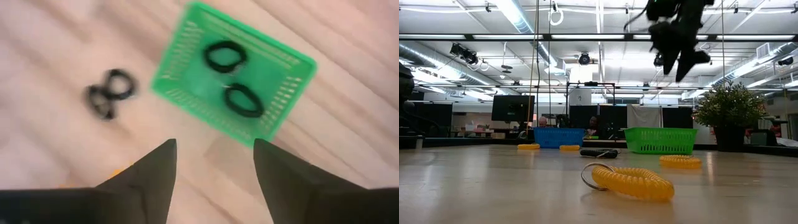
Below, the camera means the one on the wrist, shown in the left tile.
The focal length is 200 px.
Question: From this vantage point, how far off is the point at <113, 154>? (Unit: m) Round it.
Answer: Around 0.33 m.

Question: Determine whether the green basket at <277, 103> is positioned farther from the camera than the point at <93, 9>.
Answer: No.

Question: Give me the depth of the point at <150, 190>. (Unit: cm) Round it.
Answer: Around 6 cm.

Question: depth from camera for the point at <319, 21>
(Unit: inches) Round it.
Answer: Around 10 in.

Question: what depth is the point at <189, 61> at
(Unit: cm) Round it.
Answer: Around 28 cm.

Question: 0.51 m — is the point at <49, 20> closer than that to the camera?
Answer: Yes.

